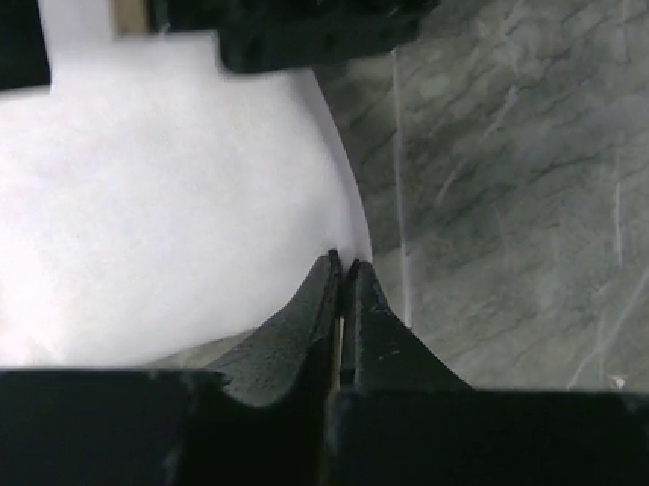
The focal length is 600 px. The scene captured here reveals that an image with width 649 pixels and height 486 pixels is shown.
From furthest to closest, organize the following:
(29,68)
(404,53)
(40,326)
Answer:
(40,326), (404,53), (29,68)

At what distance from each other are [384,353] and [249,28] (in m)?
0.051

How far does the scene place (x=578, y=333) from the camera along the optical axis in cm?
21.5

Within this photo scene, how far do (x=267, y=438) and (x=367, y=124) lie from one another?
155 mm

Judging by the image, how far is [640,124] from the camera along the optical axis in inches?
7.41

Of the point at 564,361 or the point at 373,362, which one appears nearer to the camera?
the point at 373,362

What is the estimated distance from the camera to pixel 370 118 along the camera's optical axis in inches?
7.50

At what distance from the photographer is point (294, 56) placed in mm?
98

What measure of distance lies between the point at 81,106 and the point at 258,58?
4.65 inches

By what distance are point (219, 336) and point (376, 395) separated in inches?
7.19

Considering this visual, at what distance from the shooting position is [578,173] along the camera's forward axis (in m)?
0.195

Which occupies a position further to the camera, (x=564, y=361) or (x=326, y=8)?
(x=564, y=361)

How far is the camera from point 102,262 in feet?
0.661

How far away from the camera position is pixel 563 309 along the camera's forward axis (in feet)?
0.695

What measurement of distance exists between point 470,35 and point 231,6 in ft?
0.402

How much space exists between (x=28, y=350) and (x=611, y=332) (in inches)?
8.14

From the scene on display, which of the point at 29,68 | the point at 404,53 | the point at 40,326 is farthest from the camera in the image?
the point at 40,326

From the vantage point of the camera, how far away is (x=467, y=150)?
0.193m

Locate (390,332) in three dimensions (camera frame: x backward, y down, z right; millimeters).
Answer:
(-97, 14, 11)

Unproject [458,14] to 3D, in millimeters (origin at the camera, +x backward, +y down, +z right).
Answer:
(-178, -72, 42)

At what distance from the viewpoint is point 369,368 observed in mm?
82

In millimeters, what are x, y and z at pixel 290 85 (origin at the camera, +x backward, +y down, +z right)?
(-183, -49, -10)
